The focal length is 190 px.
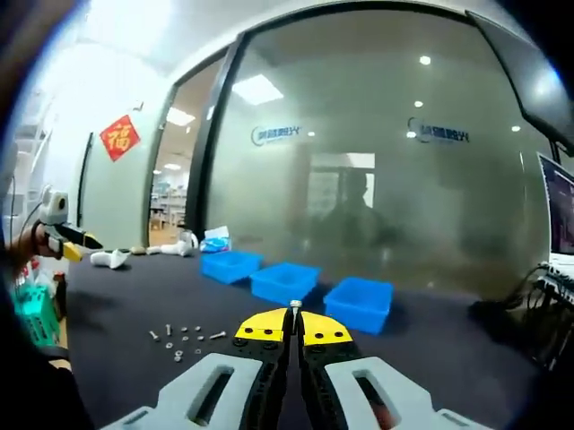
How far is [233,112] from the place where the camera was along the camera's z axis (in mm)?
873

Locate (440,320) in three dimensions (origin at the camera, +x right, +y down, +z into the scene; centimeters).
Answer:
(31.7, 21.6, 28.4)

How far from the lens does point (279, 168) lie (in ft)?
2.41

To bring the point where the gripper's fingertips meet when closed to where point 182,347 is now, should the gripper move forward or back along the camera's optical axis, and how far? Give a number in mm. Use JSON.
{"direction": "forward", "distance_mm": 60}

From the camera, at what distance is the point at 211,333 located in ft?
0.79

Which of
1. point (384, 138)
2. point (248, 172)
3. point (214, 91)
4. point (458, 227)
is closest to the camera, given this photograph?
point (458, 227)

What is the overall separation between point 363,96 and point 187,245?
2.881ft

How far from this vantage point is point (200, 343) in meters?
0.21

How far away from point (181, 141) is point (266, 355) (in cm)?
165.0

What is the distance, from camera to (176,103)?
4.387ft

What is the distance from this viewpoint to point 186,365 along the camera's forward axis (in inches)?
6.12

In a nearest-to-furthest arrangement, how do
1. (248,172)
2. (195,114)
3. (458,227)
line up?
(458,227) < (248,172) < (195,114)

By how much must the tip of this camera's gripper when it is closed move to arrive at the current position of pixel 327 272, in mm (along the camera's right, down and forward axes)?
(99, 123, 516)

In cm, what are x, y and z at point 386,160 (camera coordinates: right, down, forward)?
(29.3, -19.9, 55.0)

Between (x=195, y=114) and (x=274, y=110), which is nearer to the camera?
(x=274, y=110)

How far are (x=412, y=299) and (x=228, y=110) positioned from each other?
119.4cm

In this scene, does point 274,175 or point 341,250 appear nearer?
point 341,250

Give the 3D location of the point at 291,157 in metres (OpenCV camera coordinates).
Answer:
(-0.020, -0.251, 0.710)

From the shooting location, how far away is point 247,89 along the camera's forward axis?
83.4cm

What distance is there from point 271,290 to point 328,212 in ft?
1.15

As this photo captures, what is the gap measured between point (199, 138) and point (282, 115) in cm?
52.6

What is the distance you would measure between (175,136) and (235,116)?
2.828 ft

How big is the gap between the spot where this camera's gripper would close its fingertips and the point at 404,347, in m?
0.24

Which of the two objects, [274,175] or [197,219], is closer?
[274,175]

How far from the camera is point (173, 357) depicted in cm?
16.0

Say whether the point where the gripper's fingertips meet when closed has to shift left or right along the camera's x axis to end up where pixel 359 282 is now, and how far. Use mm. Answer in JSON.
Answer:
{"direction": "right", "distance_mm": 143}

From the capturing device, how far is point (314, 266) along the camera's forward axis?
2.194ft
